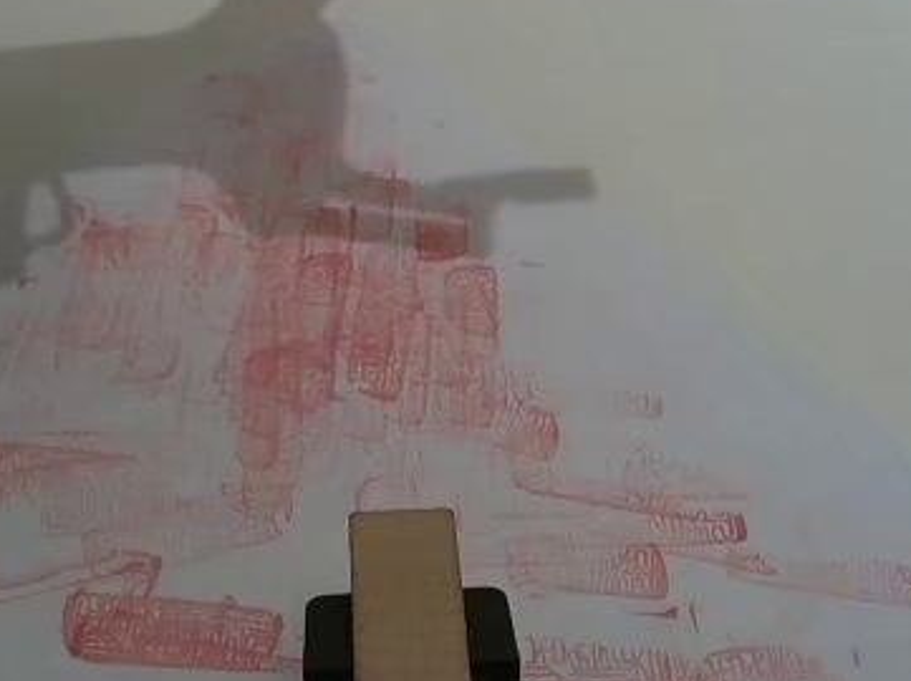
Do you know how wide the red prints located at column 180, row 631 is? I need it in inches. Best guess: 0.5 in.
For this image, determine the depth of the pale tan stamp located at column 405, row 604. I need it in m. Its depth is about 0.152 m.
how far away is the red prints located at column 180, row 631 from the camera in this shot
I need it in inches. It's about 7.3 in away.
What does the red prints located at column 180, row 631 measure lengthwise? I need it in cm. It's 4.2 cm long.
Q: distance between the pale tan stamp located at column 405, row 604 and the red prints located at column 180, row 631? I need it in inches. About 2.2 in, straight-line.
